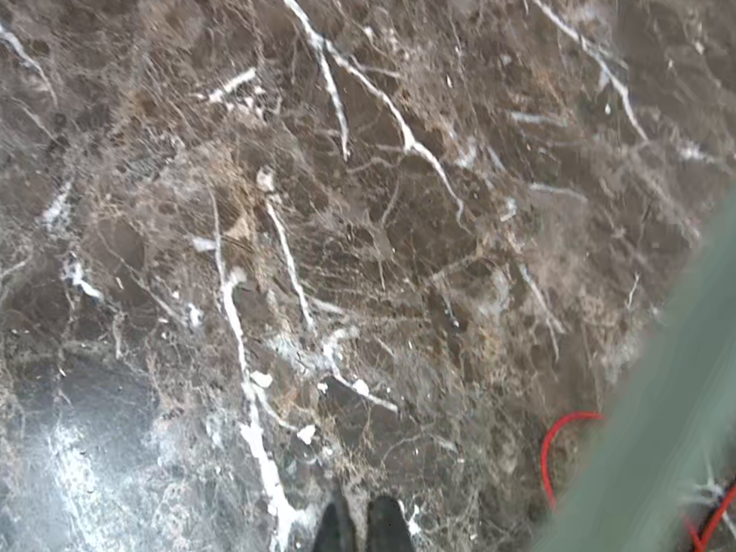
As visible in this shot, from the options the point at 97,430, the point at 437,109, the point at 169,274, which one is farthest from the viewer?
the point at 437,109

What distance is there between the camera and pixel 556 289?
33.5 centimetres

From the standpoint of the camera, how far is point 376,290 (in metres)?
0.320

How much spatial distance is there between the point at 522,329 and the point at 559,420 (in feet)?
0.176

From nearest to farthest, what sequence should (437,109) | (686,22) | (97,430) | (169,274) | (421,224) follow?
1. (97,430)
2. (169,274)
3. (421,224)
4. (437,109)
5. (686,22)

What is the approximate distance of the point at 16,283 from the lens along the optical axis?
0.297m

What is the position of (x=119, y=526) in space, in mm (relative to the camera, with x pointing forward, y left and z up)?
(275, 130, -122)

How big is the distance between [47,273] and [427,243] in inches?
9.15

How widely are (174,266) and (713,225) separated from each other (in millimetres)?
367

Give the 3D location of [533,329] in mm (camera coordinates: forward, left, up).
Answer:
(327, -105, -31)

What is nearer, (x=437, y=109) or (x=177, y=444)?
(x=177, y=444)

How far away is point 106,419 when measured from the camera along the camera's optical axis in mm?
286

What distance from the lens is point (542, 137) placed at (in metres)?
0.362

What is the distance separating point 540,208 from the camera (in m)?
0.348

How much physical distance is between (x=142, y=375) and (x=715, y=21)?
0.496m

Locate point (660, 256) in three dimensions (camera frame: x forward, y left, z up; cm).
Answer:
(34.9, -20.0, 1.3)

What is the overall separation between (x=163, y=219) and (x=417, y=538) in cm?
23.0

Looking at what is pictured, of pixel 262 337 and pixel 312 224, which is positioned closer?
pixel 262 337

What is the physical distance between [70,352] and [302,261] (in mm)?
141

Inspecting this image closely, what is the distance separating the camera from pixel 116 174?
31.9cm

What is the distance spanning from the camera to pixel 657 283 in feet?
1.129

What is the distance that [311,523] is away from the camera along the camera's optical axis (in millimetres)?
286

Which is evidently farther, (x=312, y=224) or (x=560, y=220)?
(x=560, y=220)
